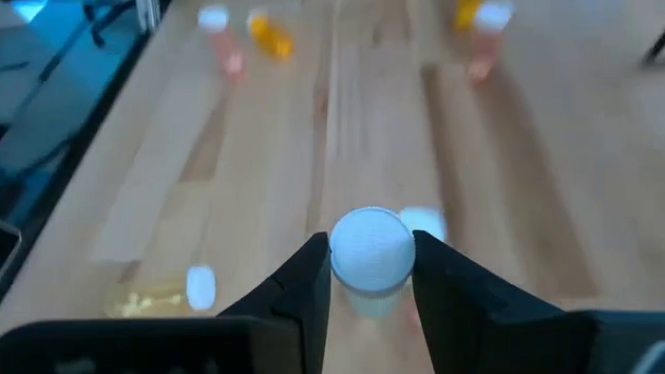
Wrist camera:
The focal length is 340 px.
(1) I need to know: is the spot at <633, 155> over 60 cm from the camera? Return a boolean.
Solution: False
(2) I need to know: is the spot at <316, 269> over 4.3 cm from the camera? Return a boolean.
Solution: True
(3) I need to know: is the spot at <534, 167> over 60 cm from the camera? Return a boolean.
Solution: False
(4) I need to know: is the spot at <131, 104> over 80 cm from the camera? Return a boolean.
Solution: False
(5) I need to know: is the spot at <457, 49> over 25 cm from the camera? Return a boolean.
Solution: True
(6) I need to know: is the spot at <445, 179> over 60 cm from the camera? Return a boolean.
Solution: False
